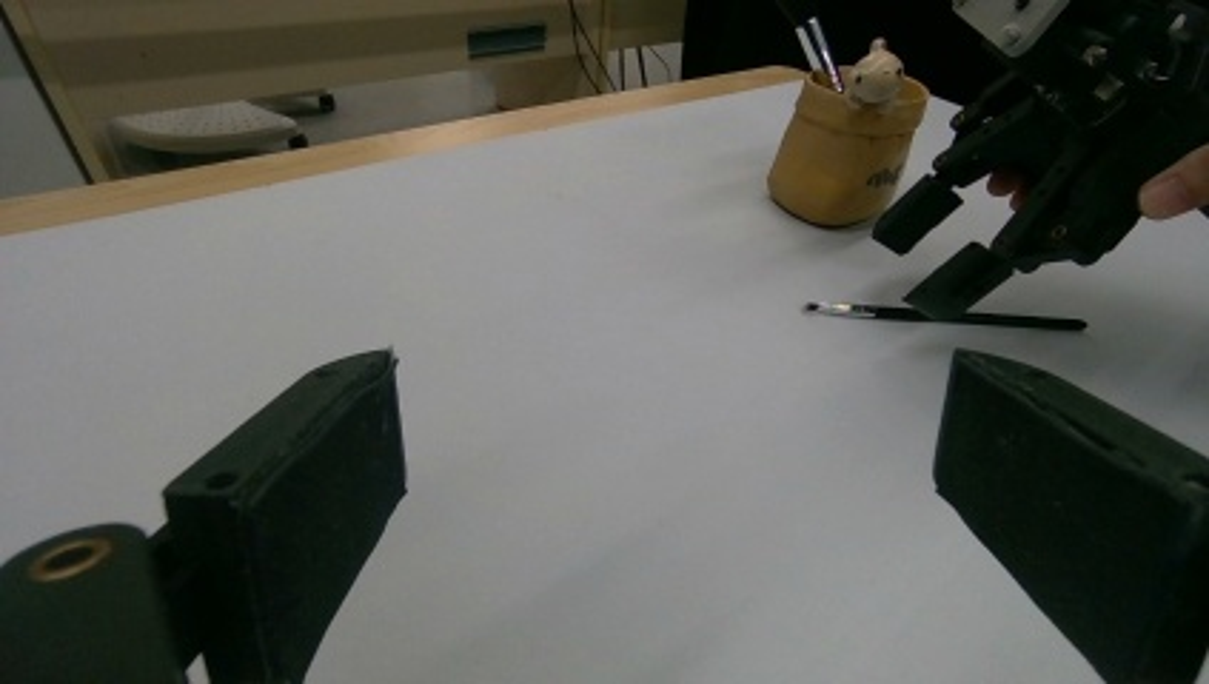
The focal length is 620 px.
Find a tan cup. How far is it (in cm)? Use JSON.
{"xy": [845, 155], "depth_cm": 35.9}
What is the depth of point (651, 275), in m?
0.335
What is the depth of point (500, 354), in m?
0.278
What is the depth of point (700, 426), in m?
0.253
